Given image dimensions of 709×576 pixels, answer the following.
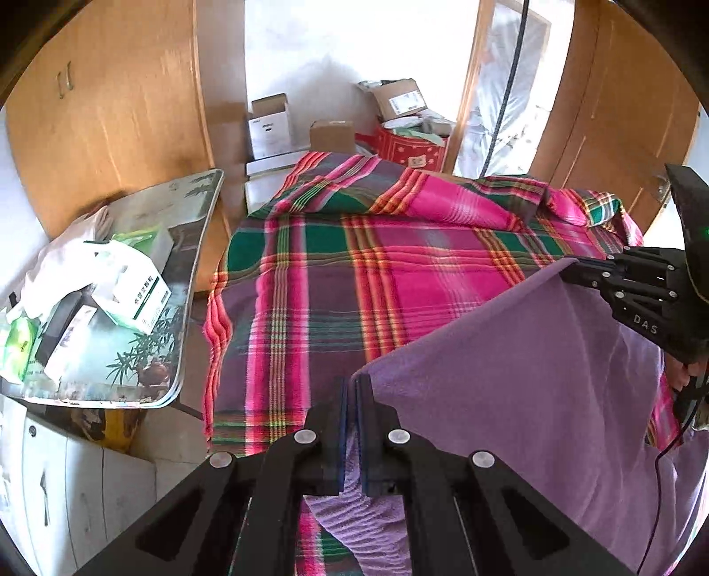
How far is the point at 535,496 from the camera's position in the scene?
1.71 inches

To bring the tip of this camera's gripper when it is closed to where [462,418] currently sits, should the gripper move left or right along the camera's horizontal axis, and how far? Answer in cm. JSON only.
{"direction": "right", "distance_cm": 5.7}

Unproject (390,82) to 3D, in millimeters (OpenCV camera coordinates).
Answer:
(159, -945, 818)

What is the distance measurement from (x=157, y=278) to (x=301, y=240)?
23.4 centimetres

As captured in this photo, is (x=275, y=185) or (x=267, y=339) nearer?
(x=267, y=339)

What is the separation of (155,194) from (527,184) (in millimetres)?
782

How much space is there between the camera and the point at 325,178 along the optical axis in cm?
27.4

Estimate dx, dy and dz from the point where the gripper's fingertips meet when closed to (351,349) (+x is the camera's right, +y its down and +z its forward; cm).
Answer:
(0.0, -1.0, 4.6)

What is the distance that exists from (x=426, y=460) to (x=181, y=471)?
0.90 metres

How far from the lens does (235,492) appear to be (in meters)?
0.06

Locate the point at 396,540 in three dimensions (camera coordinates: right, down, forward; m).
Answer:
(0.020, 0.101, 0.088)

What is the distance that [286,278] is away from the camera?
0.661 feet

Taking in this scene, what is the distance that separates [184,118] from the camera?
0.44 m

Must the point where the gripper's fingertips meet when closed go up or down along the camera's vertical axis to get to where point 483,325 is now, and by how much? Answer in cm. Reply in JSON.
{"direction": "up", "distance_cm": 2.6}

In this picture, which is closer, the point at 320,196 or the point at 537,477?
the point at 537,477

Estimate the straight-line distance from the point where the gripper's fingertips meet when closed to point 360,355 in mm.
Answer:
45

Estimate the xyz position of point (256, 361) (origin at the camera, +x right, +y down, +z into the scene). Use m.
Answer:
(-0.061, 0.032, 0.165)

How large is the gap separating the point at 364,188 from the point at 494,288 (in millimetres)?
161

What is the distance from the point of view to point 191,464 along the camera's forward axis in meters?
0.63

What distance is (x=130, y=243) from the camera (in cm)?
32.1

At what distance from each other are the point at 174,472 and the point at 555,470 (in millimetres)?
933

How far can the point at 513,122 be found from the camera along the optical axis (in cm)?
120.0

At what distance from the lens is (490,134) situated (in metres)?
1.29

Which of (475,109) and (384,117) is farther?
(475,109)

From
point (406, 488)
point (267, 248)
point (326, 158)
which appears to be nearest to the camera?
point (406, 488)

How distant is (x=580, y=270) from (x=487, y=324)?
0.354 feet

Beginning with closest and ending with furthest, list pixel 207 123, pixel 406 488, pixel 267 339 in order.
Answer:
pixel 406 488 < pixel 267 339 < pixel 207 123
